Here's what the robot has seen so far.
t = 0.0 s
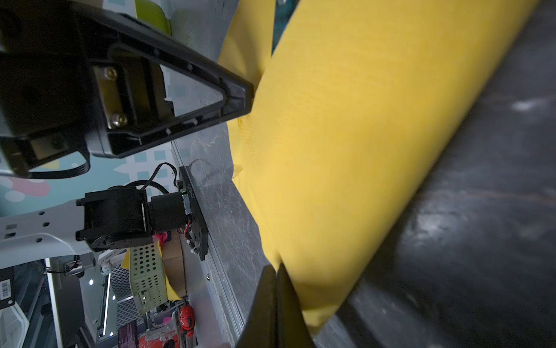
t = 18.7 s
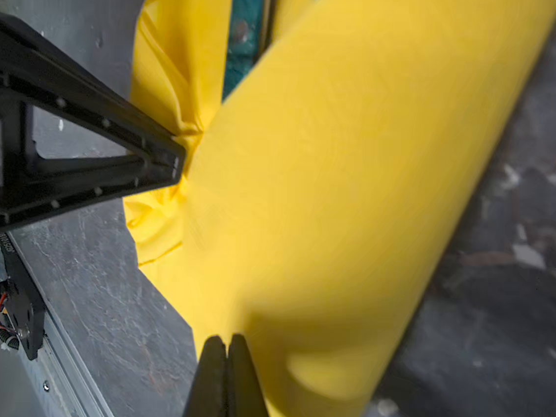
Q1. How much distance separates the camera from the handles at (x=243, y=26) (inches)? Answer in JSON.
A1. {"result_in": 3.7}

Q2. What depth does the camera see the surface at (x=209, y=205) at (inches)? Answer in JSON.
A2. {"result_in": 4.2}

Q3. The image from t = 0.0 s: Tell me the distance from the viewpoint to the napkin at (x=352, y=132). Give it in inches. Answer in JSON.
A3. {"result_in": 2.1}

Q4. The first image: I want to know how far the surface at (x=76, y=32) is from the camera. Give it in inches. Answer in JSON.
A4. {"result_in": 3.2}

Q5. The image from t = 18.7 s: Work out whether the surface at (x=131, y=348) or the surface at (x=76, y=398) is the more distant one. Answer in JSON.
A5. {"result": "surface at (x=76, y=398)"}

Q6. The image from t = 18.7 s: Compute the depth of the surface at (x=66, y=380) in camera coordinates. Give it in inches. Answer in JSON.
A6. {"result_in": 10.4}

